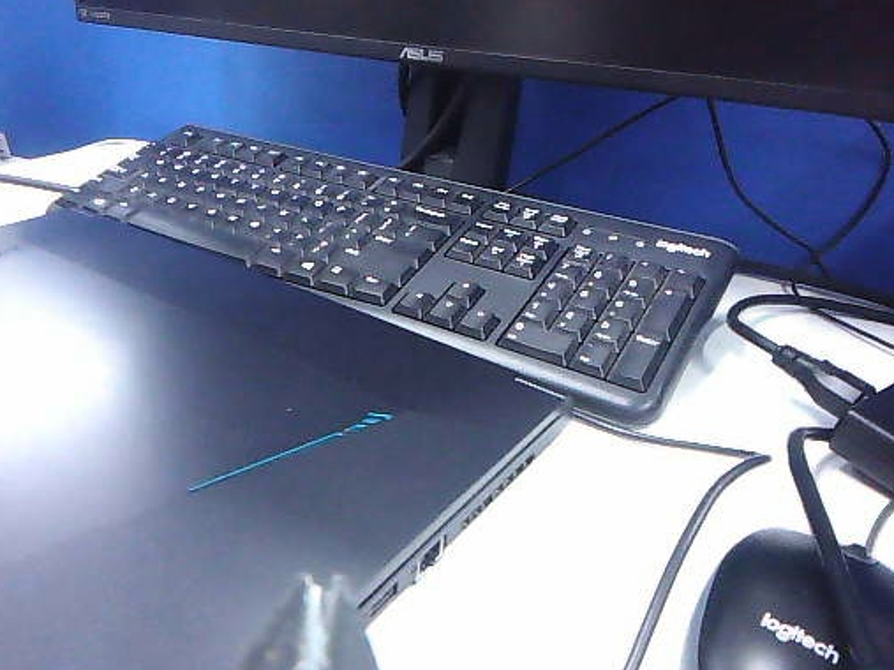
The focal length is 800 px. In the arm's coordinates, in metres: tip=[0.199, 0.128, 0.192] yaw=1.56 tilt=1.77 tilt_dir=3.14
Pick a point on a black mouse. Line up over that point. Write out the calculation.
Black mouse: at (766, 630)
Going straight down, the gripper lands: below the image
Error right in the image: about 0.113 m
Error up in the image: about 0.098 m
Image right, in the arm's axes = (cos(yaw), sin(yaw)) = (cos(1.56), sin(1.56)) = (0.011, 1.000)
Image up, in the arm's axes = (-sin(yaw), cos(yaw)) = (-1.000, 0.011)
Move = error right * image right + error up * image up = 0.113 * (0.011, 1.000) + 0.098 * (-1.000, 0.011) = (-0.097, 0.114) m
Goal = tip + move = (0.199, 0.128) + (-0.097, 0.114) = (0.102, 0.242) m
Length of the move = sqrt((-0.097)^2 + 0.114^2) = 0.150 m
Lined up to begin with (within 0.02 m)? 0.150 >= 0.02, so no
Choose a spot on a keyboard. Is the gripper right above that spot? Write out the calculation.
Keyboard: at (589, 304)
Going straight down, the gripper lands: below the image
Error right in the image: about 0.111 m
Error up in the image: about 0.315 m
Image right, in the arm's axes = (cos(yaw), sin(yaw)) = (cos(1.56), sin(1.56)) = (0.011, 1.000)
Image up, in the arm's axes = (-sin(yaw), cos(yaw)) = (-1.000, 0.011)
Move = error right * image right + error up * image up = 0.111 * (0.011, 1.000) + 0.315 * (-1.000, 0.011) = (-0.314, 0.114) m
Goal = tip + move = (0.199, 0.128) + (-0.314, 0.114) = (-0.115, 0.242) m
Length of the move = sqrt((-0.314)^2 + 0.114^2) = 0.334 m
Lined up (within 0.02 m)? 0.334 >= 0.02, so no
